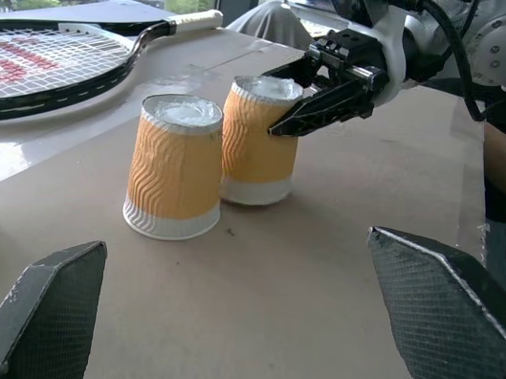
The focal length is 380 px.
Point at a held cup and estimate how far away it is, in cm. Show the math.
Pixel: (255, 143)
Edge pixels: (252, 205), (265, 77)
Apparent size = sqrt((265 - 252)**2 + (205 - 77)**2) = 129 px
Physical size ~ 9.9 cm
Depth = focal length * physical size / apparent size = 380 * 9.9 / 129 = 29.2 cm
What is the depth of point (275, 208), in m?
0.313
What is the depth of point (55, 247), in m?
0.244
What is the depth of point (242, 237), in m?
0.278
